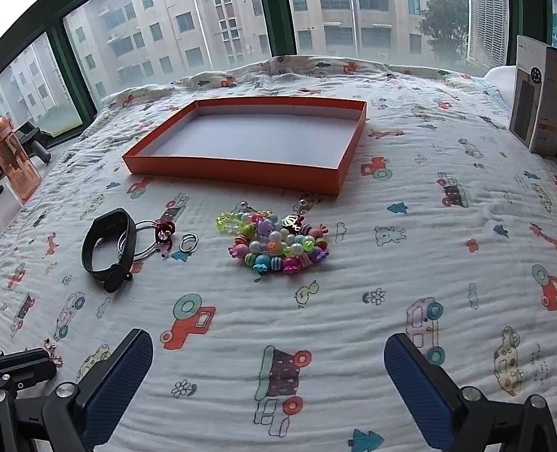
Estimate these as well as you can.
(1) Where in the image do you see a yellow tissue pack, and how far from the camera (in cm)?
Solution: This image doesn't seem to have a yellow tissue pack in it.
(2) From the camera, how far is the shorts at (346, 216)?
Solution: I don't see the shorts anywhere in the frame.
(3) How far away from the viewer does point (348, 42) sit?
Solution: 53.5 cm
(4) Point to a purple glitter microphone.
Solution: I can't answer that: there isn't a purple glitter microphone in the photo.
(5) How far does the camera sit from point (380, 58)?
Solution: 54.9 cm
